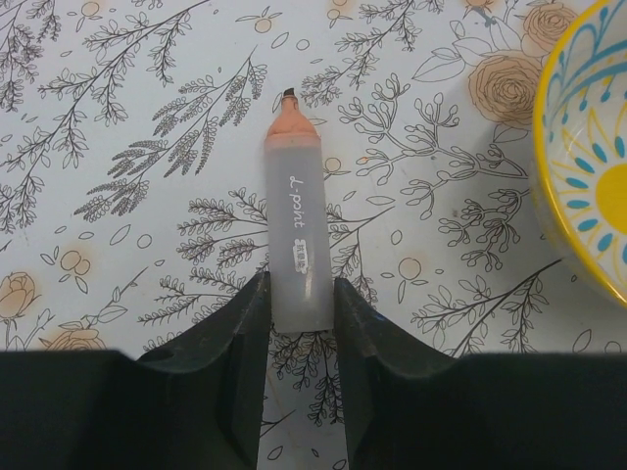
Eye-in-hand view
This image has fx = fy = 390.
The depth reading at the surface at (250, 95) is 0.176 metres.
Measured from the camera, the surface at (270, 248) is 0.149 metres away.
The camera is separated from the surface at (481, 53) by 0.176 metres.
